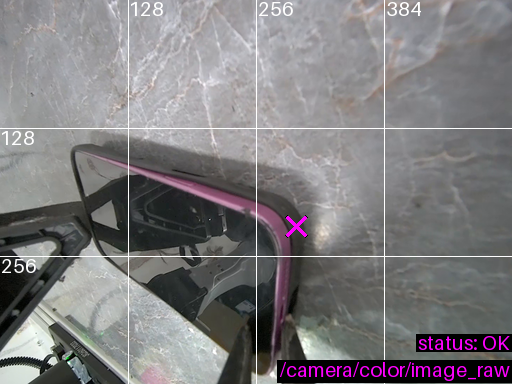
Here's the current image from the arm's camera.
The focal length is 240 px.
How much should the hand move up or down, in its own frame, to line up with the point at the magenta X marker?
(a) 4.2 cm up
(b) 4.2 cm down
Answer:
a
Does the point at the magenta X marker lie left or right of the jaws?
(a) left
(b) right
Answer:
b
